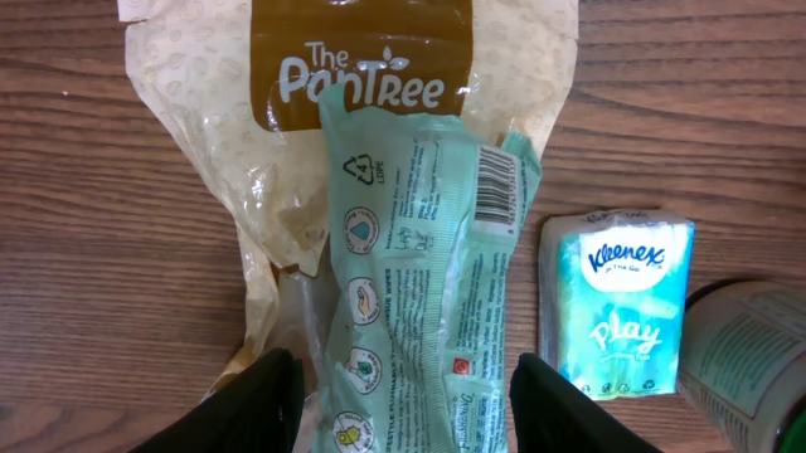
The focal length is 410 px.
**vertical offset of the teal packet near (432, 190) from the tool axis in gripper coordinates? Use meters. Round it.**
For the arm to point straight at the teal packet near (432, 190), its up/down shift in the gripper's frame is 0.03 meters up.

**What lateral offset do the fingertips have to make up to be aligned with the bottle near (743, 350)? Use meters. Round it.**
0.13 meters to the right.

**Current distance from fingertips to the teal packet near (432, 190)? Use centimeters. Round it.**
The fingertips are 5 centimeters from the teal packet near (432, 190).

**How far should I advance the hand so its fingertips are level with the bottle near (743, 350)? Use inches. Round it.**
Approximately 2 inches.

